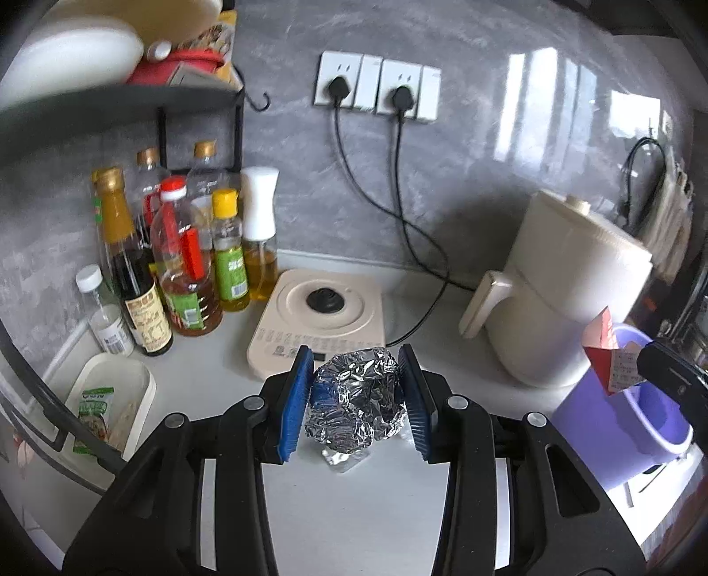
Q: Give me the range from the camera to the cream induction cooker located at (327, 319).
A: 37.3 centimetres
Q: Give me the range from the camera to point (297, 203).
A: 42.0 centimetres
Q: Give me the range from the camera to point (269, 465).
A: 21.7 centimetres
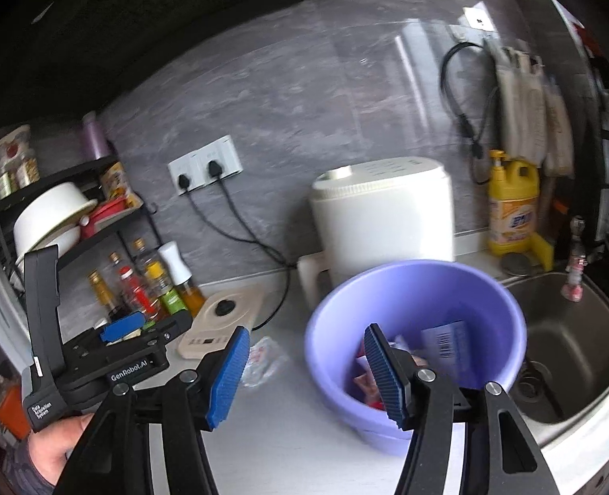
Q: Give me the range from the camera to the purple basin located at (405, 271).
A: 25.9 centimetres
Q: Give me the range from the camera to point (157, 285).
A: 52.1 centimetres
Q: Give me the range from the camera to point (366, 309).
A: 26.8 centimetres
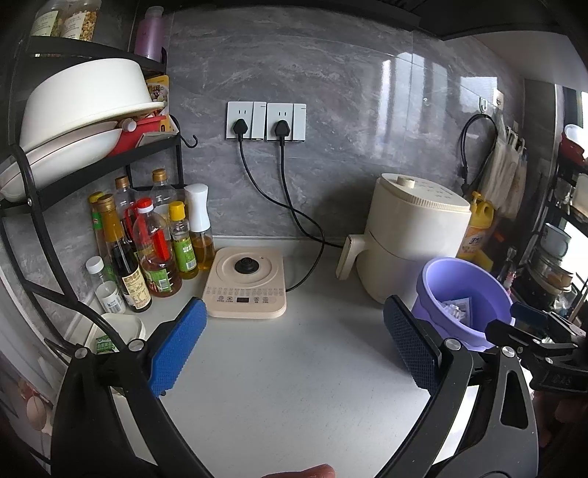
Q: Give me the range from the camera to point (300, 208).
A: 56.1 centimetres
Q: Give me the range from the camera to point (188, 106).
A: 40.7 centimetres
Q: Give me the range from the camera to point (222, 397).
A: 26.6 centimetres
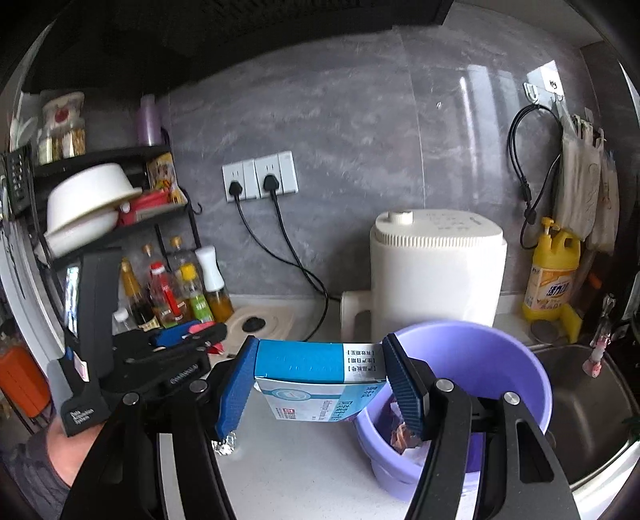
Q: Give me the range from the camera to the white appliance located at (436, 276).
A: 26.8 centimetres
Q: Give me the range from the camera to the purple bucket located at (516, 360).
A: 18.7 centimetres
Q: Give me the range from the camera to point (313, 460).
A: 26.5 centimetres
